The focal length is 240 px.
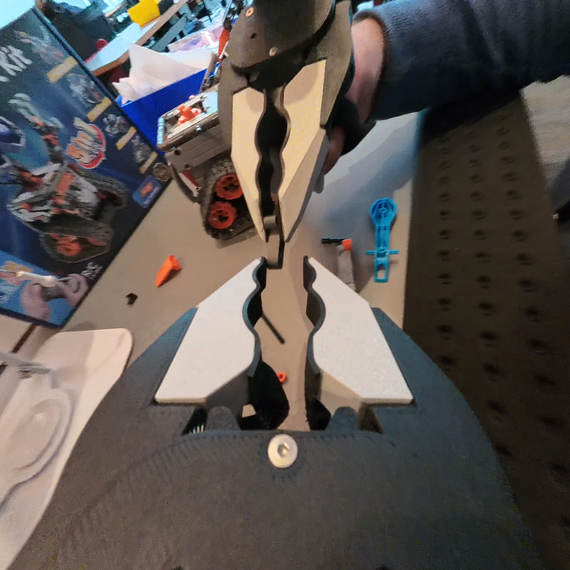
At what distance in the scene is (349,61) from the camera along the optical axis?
0.128 metres

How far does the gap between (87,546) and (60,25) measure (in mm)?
3804

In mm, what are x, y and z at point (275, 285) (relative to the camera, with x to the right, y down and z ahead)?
(-10, 0, 258)

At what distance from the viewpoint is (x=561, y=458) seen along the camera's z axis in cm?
12.2

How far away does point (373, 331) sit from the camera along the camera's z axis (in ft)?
0.273

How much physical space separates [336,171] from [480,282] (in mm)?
216

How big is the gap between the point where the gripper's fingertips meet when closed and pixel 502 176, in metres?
0.213

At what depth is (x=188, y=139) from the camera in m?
0.247

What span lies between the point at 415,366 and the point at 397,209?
22.5 centimetres

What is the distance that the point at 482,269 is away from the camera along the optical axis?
0.177m

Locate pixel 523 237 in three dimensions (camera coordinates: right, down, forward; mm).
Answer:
(178, -35, 179)

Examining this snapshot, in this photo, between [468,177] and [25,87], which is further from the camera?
[25,87]

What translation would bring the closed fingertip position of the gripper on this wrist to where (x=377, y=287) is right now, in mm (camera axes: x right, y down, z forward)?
(85, 18, 68)

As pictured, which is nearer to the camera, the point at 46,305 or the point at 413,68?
the point at 413,68

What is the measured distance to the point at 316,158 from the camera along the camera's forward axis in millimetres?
135

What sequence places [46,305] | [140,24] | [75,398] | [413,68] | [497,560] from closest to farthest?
[497,560]
[413,68]
[75,398]
[46,305]
[140,24]

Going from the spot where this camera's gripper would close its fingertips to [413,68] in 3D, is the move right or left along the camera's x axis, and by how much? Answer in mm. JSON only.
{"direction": "right", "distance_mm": 109}

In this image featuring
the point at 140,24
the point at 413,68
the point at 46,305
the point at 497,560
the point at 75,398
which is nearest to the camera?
the point at 497,560

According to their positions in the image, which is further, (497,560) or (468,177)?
(468,177)

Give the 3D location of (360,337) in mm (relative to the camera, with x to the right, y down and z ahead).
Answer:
(25, 18, 81)

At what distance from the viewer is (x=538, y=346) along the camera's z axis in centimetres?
14.6

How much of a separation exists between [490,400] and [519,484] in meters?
0.039

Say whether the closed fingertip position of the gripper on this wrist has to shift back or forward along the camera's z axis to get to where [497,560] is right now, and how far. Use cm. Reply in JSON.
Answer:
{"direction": "back", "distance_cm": 11.5}

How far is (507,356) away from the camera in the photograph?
14.8cm

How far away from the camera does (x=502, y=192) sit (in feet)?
0.660

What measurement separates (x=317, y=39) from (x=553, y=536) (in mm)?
280

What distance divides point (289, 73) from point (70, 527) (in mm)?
212
